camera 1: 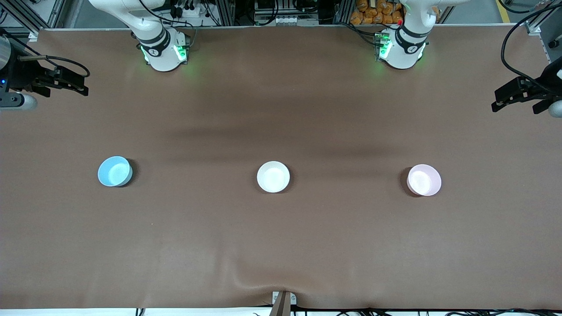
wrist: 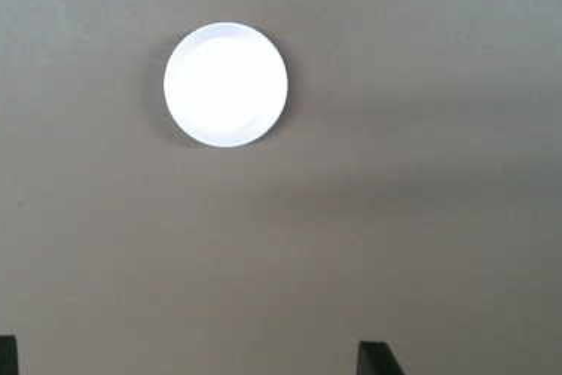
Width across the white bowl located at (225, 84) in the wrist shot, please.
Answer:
About 12.3 cm
